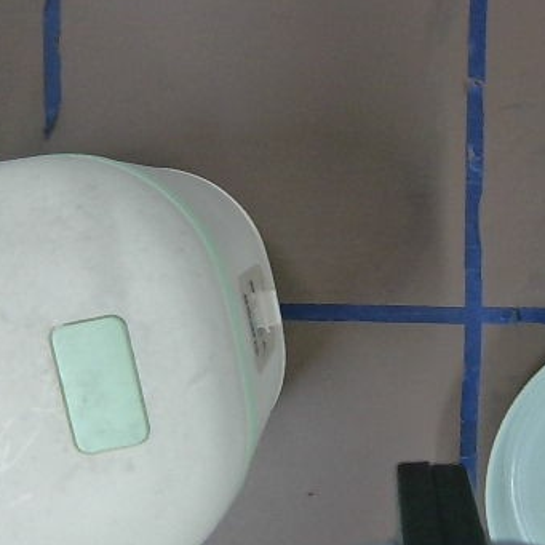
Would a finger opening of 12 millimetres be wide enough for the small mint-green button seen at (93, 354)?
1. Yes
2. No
2
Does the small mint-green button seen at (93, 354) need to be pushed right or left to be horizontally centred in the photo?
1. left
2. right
2
